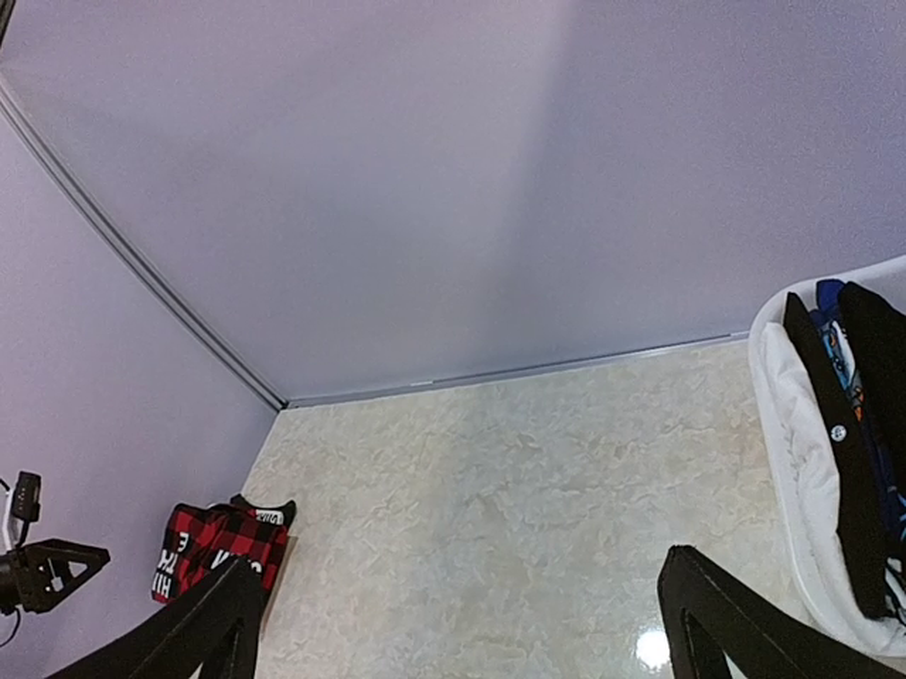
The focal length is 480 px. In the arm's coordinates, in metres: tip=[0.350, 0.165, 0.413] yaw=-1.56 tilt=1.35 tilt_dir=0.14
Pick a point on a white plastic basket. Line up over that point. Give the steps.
White plastic basket: at (773, 427)
Spot straight below the gripper: below the image
Error right in the image: about 0.140 m
Error up in the image: about 0.159 m
Image right, in the arm's axes = (cos(yaw), sin(yaw)) = (cos(-1.56), sin(-1.56)) = (0.011, -1.000)
Image up, in the arm's axes = (-sin(yaw), cos(yaw)) = (1.000, 0.011)
Move = error right * image right + error up * image up = 0.140 * (0.011, -1.000) + 0.159 * (1.000, 0.011) = (0.161, -0.138) m
Target = tip + move = (0.350, 0.165) + (0.161, -0.138) = (0.511, 0.027) m
Length of the move = sqrt(0.161^2 + (-0.138)^2) = 0.212 m
Lined up before the move (within 0.02 m)? 0.212 >= 0.02, so no
